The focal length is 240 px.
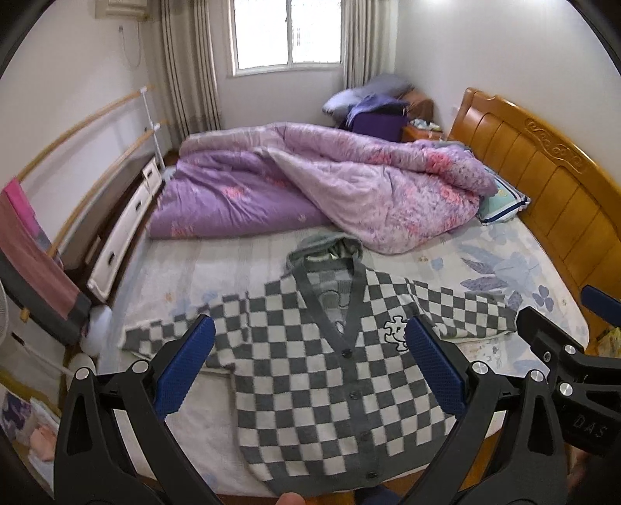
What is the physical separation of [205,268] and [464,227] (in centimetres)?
113.7

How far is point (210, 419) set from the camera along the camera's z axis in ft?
1.476

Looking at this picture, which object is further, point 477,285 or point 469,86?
point 469,86

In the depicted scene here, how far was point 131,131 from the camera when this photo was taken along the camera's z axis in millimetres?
1677

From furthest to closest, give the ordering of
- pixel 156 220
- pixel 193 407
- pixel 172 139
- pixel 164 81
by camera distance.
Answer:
1. pixel 172 139
2. pixel 164 81
3. pixel 156 220
4. pixel 193 407

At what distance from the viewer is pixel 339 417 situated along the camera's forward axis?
470 mm

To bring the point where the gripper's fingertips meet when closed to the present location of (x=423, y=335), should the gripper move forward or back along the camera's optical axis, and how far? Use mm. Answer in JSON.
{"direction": "back", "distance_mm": 32}

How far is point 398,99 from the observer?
189.5 centimetres

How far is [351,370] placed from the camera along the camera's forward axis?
557 millimetres

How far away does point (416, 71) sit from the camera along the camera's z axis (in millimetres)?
1866

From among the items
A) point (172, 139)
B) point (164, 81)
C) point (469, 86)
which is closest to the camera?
point (469, 86)

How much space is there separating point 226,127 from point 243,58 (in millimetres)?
960

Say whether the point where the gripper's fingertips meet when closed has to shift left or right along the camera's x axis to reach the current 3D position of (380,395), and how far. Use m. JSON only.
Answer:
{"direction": "right", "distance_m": 0.171}

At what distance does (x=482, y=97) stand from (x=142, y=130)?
10.420 ft

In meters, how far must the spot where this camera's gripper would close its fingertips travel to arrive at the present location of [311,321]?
0.545

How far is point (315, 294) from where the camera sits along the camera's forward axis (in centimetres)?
69.8

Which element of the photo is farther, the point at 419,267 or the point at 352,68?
the point at 352,68

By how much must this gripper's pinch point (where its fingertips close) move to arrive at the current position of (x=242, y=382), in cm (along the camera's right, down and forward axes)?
(-17.5, 29.1, 38.8)

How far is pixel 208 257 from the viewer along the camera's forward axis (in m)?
0.826

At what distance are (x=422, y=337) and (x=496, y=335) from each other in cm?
78.6

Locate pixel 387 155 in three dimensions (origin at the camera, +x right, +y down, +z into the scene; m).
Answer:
(0.347, -0.454, 1.009)

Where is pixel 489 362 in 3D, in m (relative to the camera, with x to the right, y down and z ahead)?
(0.559, 0.345, 0.539)

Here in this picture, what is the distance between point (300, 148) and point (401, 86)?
177.1 cm

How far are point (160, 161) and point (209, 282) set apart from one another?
2151 millimetres

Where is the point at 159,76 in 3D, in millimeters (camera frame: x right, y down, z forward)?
(-1832, -2113, 1808)

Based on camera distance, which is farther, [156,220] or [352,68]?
[352,68]

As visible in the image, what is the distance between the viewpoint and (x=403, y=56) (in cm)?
198.4
